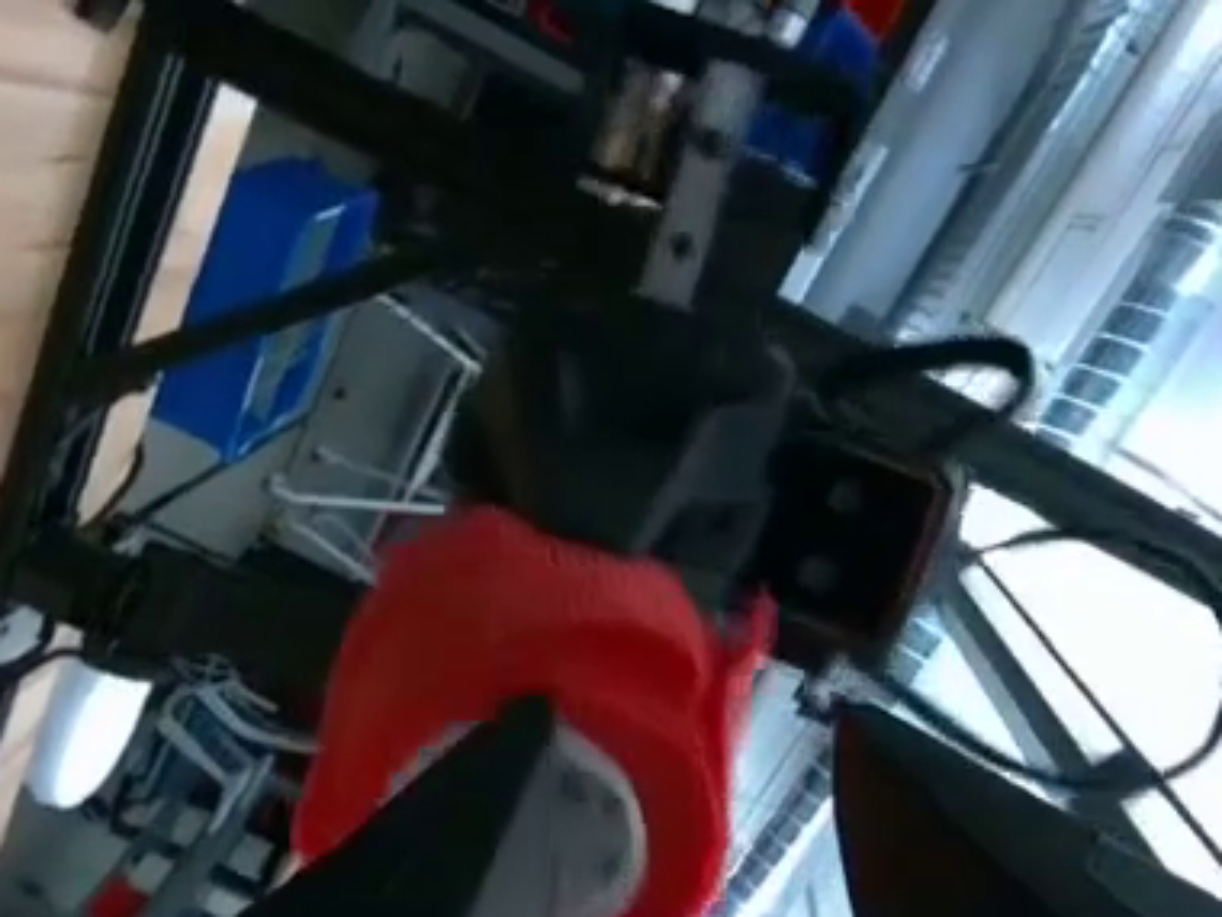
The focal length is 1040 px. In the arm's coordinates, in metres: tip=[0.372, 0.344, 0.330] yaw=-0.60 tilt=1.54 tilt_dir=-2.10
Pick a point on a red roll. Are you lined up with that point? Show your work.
Red roll: pixel (503, 616)
Going straight down, the gripper lands at: (681, 726)
Error right in the picture ≈ -0.001 m
Error up in the picture ≈ -0.014 m (measured parallel to the ground, though from here the point appears above the landing spot)
Picture right, in the arm's axes = (cos(yaw), sin(yaw)) = (cos(-0.60), sin(-0.60)) = (0.825, -0.565)
Picture up, in the arm's axes = (-sin(yaw), cos(yaw)) = (0.565, 0.825)
Move = error right × picture right + error up × picture up = -0.001 × (0.825, -0.565) + (-0.014) × (0.565, 0.825) = (-0.009, -0.011) m
Target = tip + move = (0.372, 0.344) + (-0.009, -0.011) = (0.363, 0.333) m
Distance to move = √((-0.009)² + (-0.011)²) = 0.014 m
Lined up (within 0.02 m)? 0.014 < 0.02, so yes
